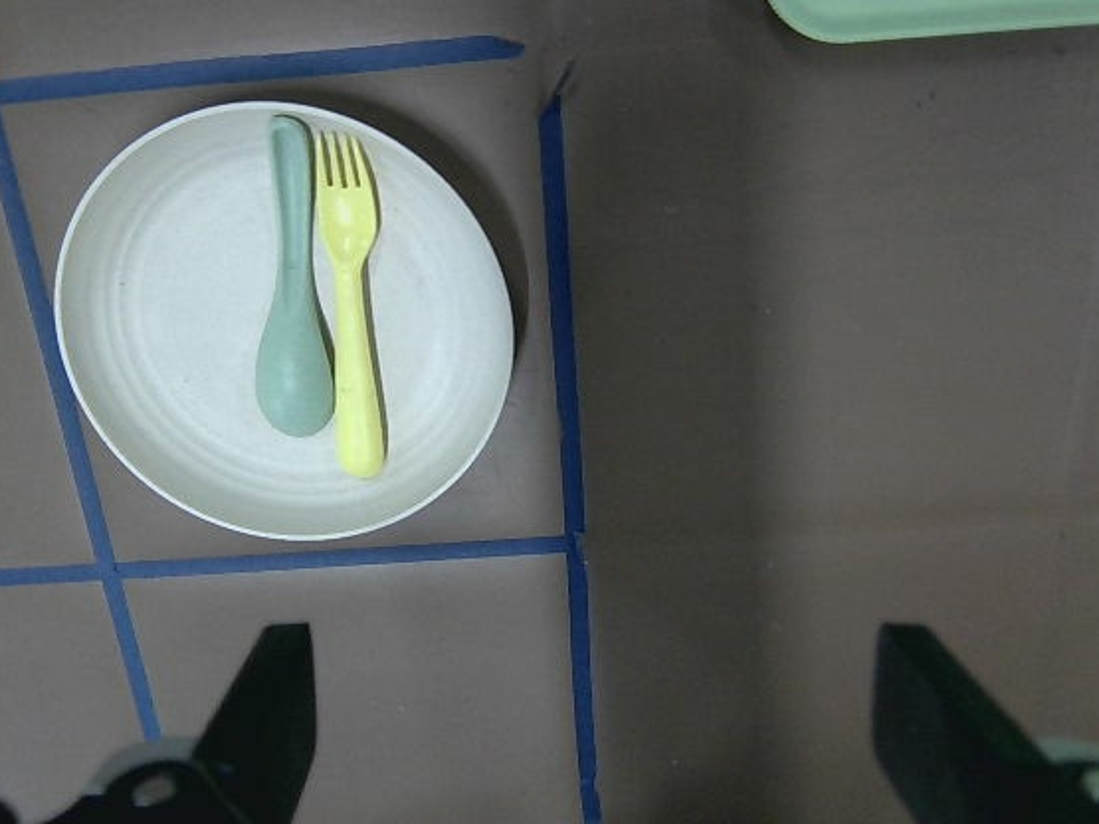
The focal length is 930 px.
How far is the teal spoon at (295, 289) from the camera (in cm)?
42.8
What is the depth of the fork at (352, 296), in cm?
42.8
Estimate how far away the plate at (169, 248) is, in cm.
39.9
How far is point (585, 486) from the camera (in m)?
0.452
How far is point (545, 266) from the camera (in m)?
0.415
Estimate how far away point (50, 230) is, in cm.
41.7
